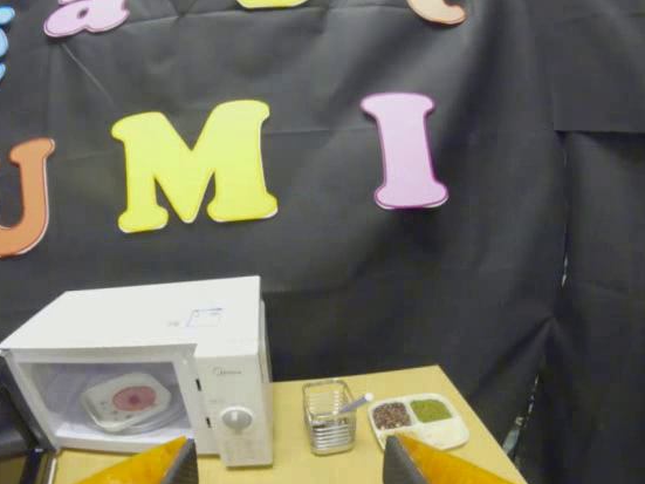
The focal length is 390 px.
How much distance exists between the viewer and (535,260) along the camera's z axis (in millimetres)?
883

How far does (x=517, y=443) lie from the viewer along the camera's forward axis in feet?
3.293

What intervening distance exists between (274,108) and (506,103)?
572 millimetres

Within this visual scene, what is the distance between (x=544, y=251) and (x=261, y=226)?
73.8 centimetres

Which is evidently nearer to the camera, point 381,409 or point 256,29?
point 381,409

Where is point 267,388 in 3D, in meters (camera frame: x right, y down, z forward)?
(-0.077, 0.238, 0.495)

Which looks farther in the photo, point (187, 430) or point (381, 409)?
point (381, 409)

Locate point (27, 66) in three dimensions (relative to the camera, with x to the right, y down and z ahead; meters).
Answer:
(-0.684, -0.546, 0.602)

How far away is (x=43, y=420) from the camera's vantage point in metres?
0.406

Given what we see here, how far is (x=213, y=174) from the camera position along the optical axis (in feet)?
2.535

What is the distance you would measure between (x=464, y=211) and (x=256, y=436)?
2.297 feet

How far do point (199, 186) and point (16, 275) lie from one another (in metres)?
0.503

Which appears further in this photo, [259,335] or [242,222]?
[242,222]

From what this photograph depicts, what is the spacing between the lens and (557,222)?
87.1 centimetres

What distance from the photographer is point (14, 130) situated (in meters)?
0.614

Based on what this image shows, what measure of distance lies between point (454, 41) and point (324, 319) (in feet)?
2.790

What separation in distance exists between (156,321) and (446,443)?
1.620ft

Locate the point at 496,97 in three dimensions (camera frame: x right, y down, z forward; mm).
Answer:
(444, -426, 806)

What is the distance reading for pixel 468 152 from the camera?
82.2 cm

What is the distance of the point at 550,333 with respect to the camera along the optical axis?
0.923 meters

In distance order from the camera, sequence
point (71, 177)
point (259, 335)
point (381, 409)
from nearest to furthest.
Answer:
point (259, 335), point (381, 409), point (71, 177)

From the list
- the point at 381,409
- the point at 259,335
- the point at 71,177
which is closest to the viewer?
the point at 259,335

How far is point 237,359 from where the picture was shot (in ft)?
1.334
